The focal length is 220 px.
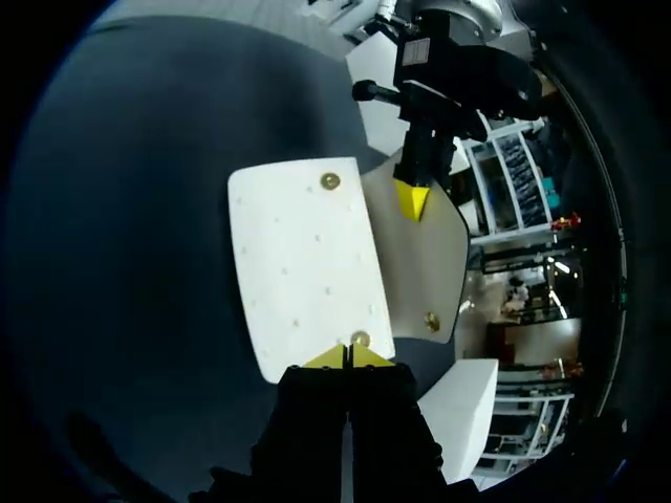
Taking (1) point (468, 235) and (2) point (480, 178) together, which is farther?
(2) point (480, 178)

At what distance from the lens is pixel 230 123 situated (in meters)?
0.219

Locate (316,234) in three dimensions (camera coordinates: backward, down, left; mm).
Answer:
(-195, -23, 27)

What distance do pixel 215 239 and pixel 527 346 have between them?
429.9 cm

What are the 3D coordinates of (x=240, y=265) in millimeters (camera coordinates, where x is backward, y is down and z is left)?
(-176, 5, 91)

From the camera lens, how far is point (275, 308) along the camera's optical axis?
17.9 cm

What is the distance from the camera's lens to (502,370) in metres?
2.217

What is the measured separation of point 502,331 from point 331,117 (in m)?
4.220

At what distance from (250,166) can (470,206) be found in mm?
2341

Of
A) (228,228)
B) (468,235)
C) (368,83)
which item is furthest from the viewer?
(228,228)

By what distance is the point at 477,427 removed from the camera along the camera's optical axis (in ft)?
1.104

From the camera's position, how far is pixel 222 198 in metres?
0.210

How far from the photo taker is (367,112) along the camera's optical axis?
0.419 metres

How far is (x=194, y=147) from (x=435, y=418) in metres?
0.636

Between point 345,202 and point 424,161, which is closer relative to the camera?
point 424,161

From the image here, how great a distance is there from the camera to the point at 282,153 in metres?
0.274

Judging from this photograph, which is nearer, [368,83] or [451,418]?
[368,83]

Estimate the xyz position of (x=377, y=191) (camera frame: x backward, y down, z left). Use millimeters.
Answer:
(-230, -74, -34)

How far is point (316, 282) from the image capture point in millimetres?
190

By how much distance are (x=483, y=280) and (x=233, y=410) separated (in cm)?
404.0

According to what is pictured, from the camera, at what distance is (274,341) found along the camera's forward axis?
6.89 inches

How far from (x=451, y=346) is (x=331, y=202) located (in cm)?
59.9

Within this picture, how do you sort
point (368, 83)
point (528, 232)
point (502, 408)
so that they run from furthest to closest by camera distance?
point (502, 408) → point (528, 232) → point (368, 83)
